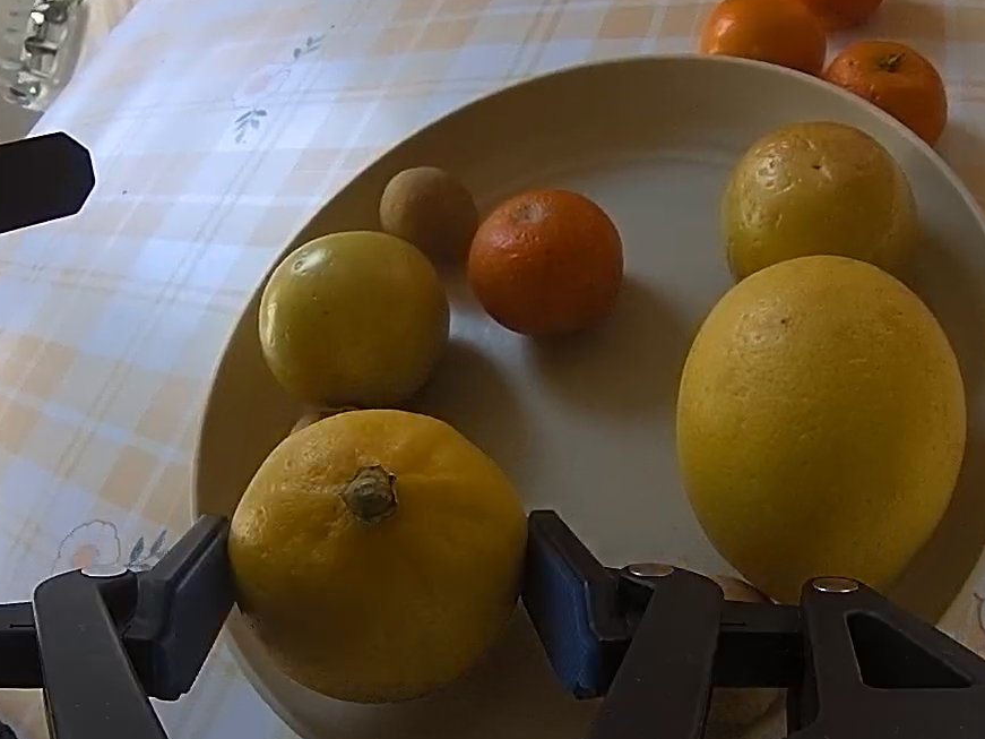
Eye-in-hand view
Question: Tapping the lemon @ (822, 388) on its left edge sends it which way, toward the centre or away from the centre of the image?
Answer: away from the centre

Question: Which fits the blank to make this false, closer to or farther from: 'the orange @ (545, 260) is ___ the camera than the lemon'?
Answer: closer to

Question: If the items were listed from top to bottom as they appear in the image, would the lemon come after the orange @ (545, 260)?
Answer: yes

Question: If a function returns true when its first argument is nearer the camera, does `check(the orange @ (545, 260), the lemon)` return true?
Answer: no

